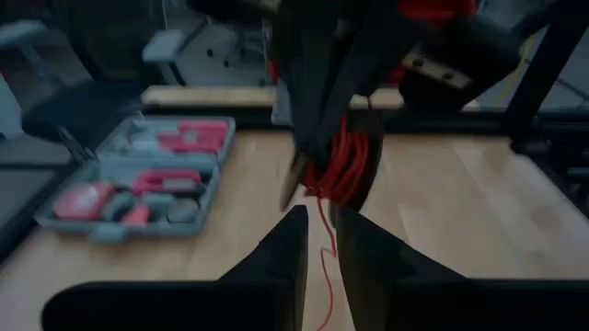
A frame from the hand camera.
Operator: Is it point [340, 188] or point [533, 58] that's closer to the camera?
Robot: point [340, 188]
Operator: Does point [113, 104] or point [542, 17] sit farther from the camera?
Robot: point [113, 104]
Operator: Let me know the depth of point [8, 133].
Robot: 1.891 m
Operator: I'd like the distance from the camera to point [220, 204].
Robot: 0.413 m
Operator: Camera-to-point [123, 91] range?
Robot: 1.257 m
Operator: Distance, point [542, 17] to point [113, 104]?
Robot: 1.301 m
